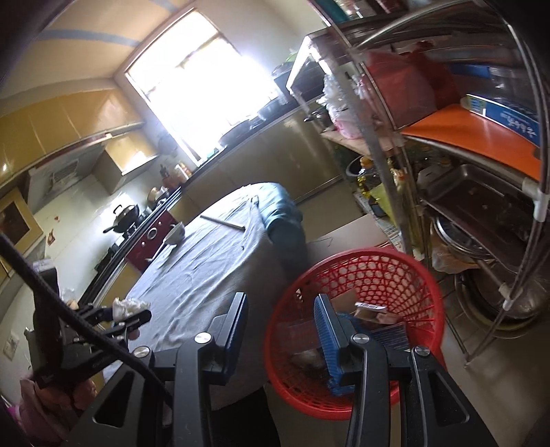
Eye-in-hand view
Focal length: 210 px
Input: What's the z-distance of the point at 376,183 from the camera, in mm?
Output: That's 710 millimetres.
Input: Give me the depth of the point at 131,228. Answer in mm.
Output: About 1302 millimetres.
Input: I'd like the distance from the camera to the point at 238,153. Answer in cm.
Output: It's about 157.1 centimetres away.
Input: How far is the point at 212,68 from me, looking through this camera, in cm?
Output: 156.7 centimetres from the camera.
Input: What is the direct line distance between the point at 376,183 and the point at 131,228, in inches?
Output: Just about 62.4 inches.
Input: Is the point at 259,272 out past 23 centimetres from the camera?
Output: yes
